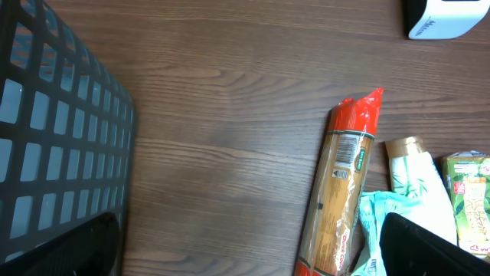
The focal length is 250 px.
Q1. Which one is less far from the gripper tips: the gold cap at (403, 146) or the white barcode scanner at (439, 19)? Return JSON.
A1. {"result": "gold cap"}

